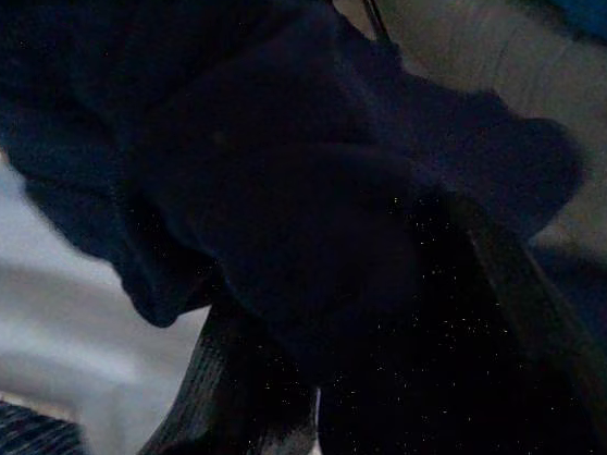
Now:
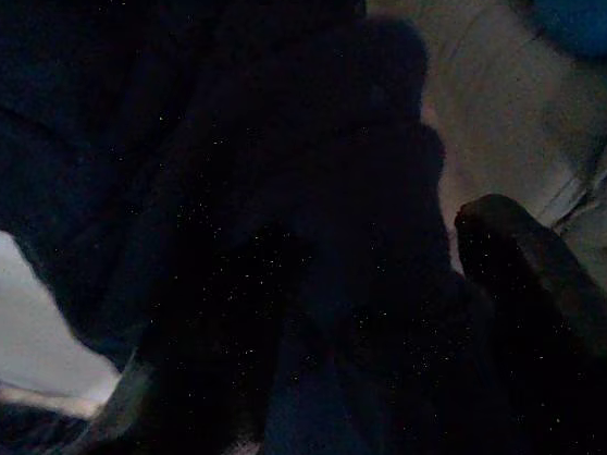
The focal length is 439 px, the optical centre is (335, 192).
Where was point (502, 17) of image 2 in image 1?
[536, 33]
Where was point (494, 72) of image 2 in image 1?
[542, 84]
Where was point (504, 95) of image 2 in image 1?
[559, 103]
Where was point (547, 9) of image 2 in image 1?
[581, 13]
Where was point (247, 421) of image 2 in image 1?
on the gripper
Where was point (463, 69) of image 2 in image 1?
[509, 89]
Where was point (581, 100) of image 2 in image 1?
out of view
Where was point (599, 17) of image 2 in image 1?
out of view
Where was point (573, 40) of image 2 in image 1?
out of view
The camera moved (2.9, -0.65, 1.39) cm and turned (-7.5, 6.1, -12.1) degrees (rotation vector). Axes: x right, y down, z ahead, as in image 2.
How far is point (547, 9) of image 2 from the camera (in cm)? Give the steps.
Match in image 1: (581, 13)
Lens distortion: small
With the camera's turn undone = (581, 13) rotated by (7.5, -6.1, 12.1) degrees = (572, 7)
Parallax in x = 572 - 547 = 25 px
Pixels from centre = 572 - 335 = 237 px
Depth = (focal length * move right - pixels from centre * move ahead) / parallax = (439 * 2.9 - 237 * 1.39) / 25 = (1273.1 - 329.43) / 25 = 943.67 / 25 = 37.7 cm
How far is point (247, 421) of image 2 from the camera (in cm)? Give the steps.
Match in image 1: it moves with the camera, so can't triangulate
Estimated depth ≈ 6.5 cm
